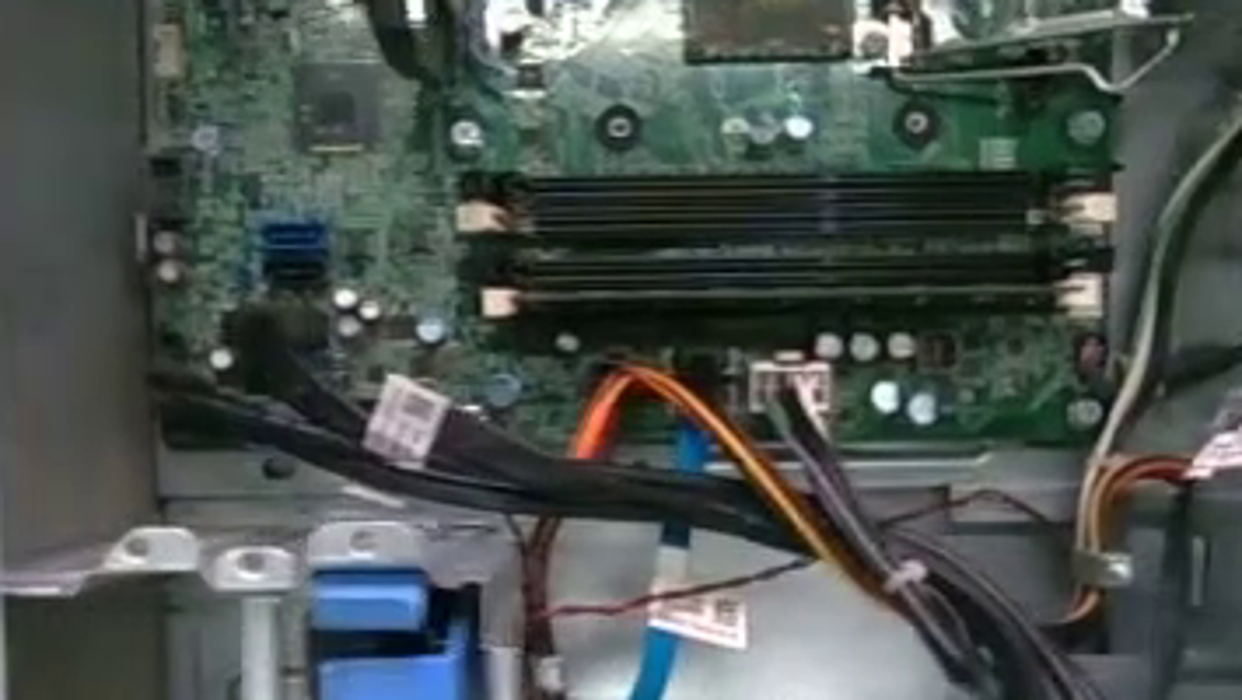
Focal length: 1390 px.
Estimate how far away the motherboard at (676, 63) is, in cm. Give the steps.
True size ~ 24.7 cm
Opposite edges: (152, 63), (1124, 63)
Size in pixels = 1124 - 152 = 972 px
Depth = focal length * true size / size in pixels = 1390 * 24.7 / 972 = 35.3 cm
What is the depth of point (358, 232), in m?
0.358
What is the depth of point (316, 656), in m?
0.223
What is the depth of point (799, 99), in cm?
35.6
